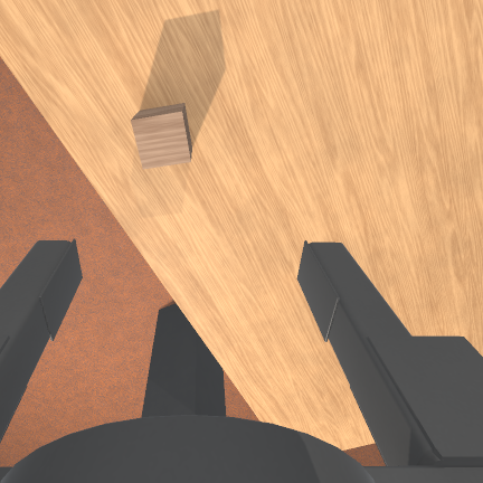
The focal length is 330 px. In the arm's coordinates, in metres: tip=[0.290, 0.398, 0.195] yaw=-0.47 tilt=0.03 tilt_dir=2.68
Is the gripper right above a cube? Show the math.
Cube: pixel (162, 135)
Where the gripper would land: (197, 126)
Offset right in the image ≈ -0.029 m
Offset up in the image ≈ 0.002 m
Image right, in the arm's axes = (cos(yaw), sin(yaw)) = (cos(-0.47), sin(-0.47)) = (0.892, -0.453)
Image up, in the arm's axes = (-sin(yaw), cos(yaw)) = (0.453, 0.892)
Move = offset right × image right + offset up × image up = -0.029 × (0.892, -0.453) + 0.002 × (0.453, 0.892) = (-0.025, 0.015) m
Goal = tip + move = (0.290, 0.398) + (-0.025, 0.015) = (0.265, 0.413) m
Distance to move = √((-0.025)² + 0.015²) = 0.029 m
Lined up (within 0.02 m)? 0.029 ≥ 0.02, so no
